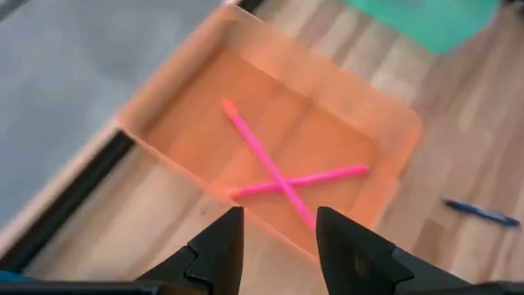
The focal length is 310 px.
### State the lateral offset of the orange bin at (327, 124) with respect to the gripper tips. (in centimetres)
7.6 centimetres right

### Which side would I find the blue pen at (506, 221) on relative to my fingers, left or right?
right

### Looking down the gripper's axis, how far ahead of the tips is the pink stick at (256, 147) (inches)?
approximately 9.8 inches

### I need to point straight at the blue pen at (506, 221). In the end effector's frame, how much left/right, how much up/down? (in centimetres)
28.2 centimetres right, 12.4 centimetres down

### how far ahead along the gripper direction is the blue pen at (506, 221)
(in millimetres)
approximately 218 millimetres

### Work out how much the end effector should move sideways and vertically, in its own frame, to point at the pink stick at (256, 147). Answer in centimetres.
1.2 centimetres left, 4.2 centimetres down

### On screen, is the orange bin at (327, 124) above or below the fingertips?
above

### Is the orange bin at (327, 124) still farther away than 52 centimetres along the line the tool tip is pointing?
nope

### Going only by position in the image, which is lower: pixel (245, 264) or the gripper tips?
pixel (245, 264)

